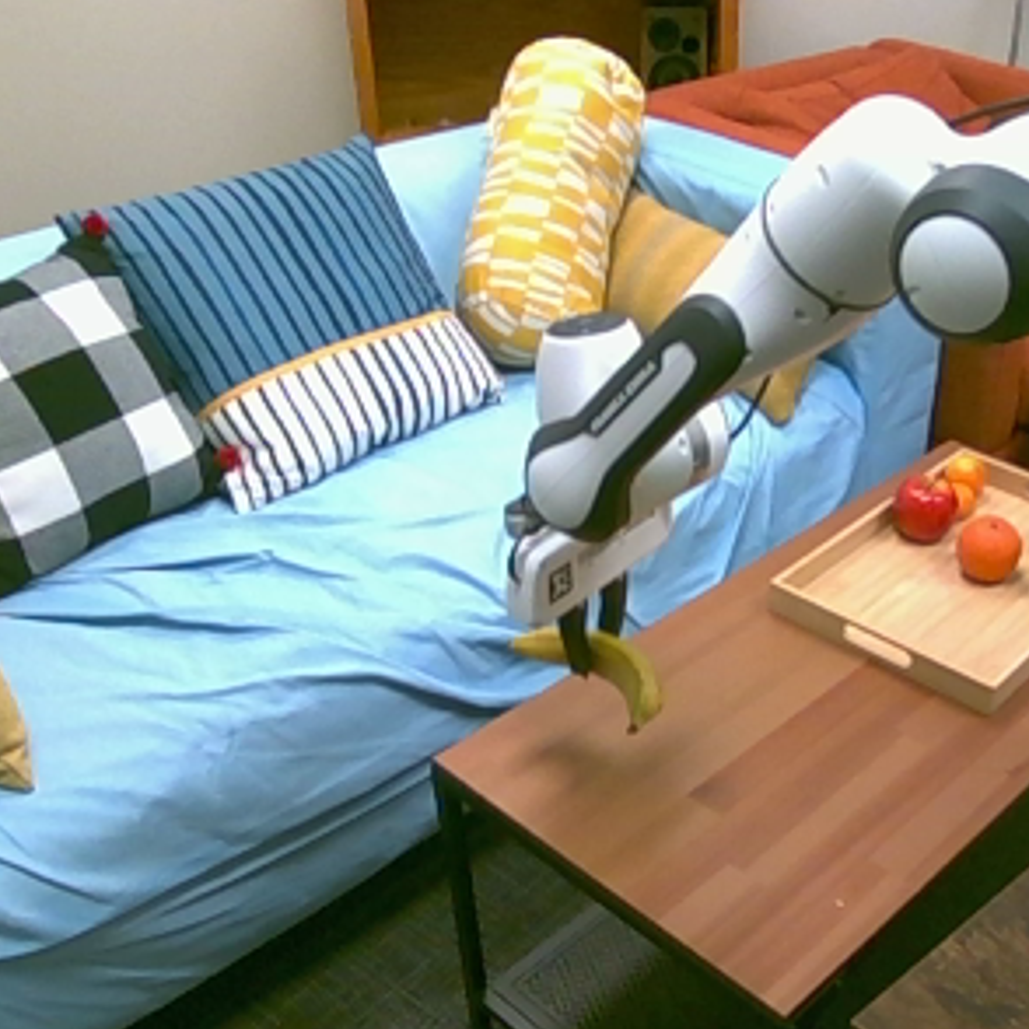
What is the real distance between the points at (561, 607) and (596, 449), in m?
0.232
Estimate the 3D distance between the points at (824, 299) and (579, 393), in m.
0.275
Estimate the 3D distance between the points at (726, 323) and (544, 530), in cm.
31.9
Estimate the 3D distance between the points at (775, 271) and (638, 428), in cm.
15.6
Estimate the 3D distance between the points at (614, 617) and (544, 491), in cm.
26.8
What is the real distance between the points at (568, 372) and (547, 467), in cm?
10.8
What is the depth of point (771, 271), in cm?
94.1
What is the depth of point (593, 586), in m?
1.262
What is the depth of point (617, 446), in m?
1.028
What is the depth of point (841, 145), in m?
0.893
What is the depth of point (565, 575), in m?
1.225
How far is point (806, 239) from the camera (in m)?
0.917
